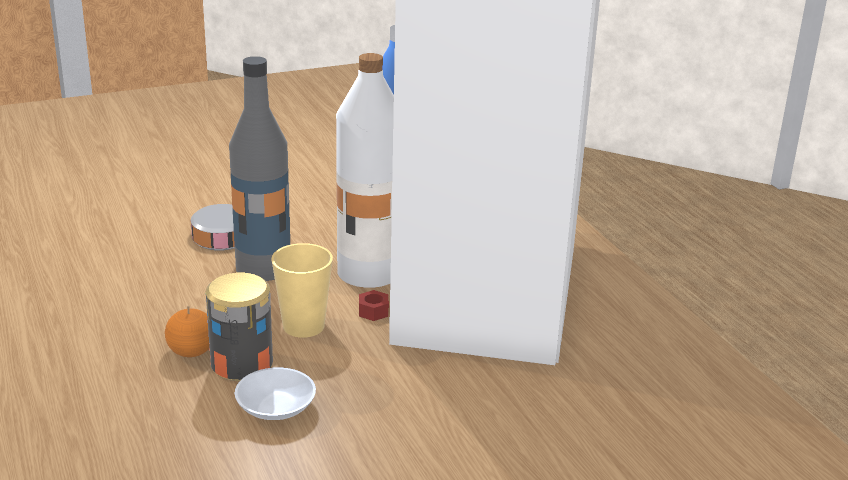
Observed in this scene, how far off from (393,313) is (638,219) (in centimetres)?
220.5

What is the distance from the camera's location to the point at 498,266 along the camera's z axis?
53.55 inches

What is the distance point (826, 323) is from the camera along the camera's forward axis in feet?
9.903

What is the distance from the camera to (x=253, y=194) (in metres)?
1.502

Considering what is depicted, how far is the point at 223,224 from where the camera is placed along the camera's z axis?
163.1cm

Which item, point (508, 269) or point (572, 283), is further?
point (572, 283)

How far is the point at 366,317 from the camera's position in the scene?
4.885 ft

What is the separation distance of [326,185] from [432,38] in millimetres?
624

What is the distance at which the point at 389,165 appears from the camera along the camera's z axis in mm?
1482

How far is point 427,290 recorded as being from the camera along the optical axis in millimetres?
1393

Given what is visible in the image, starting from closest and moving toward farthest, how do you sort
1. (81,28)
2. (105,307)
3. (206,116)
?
(105,307) < (206,116) < (81,28)

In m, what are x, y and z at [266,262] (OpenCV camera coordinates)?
(-0.212, 0.030, 1.552)

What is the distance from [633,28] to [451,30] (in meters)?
2.606

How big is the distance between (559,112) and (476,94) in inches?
3.64

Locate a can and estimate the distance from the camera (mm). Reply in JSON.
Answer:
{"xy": [213, 227], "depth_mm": 1622}

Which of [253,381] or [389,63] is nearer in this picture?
[253,381]

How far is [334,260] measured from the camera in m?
1.621

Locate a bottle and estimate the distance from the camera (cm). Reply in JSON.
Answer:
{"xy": [365, 177], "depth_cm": 148.0}

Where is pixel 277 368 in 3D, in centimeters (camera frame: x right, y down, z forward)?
(-17.1, 15.0, 134.9)
